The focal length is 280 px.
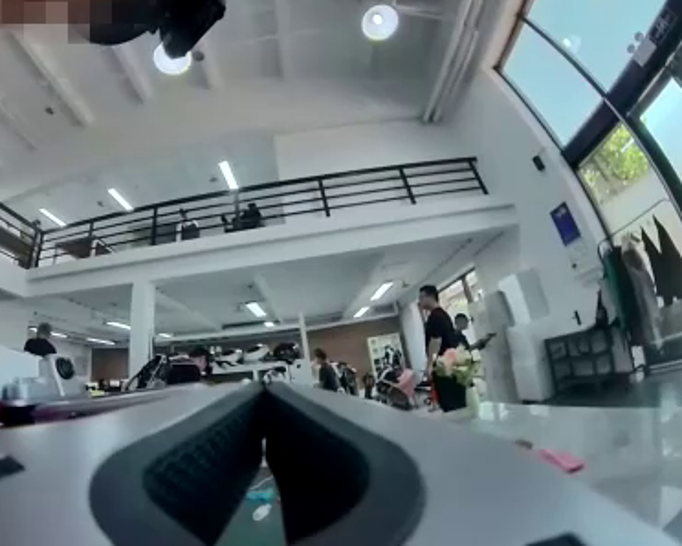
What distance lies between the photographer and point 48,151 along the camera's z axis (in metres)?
3.573

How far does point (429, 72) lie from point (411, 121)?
1.106 m

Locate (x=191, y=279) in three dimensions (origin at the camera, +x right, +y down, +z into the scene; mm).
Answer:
(-1971, 115, 3325)

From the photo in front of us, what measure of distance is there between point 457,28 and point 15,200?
369.94 inches

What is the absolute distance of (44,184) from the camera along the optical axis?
11.352ft

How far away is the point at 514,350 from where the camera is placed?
3.823 m

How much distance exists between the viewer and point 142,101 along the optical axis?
4010 mm

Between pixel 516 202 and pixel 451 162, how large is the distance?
1.194 m

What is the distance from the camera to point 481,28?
10.437 ft

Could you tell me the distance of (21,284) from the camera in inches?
101.77

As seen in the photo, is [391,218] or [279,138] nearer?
[391,218]

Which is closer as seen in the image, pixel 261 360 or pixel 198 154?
pixel 261 360

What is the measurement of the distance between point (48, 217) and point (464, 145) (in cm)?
1041.6

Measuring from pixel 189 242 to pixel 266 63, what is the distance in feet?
12.304

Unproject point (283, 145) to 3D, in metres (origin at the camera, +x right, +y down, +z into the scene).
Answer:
(-0.929, -2.203, 4.396)

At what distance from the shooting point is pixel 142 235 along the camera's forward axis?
12.073 feet

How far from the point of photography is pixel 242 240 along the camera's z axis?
131.44 inches

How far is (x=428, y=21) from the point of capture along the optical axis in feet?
12.373

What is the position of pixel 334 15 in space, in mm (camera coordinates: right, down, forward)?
(142, -4192, 3526)

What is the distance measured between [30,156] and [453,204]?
28.863ft

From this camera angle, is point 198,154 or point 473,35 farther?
point 198,154
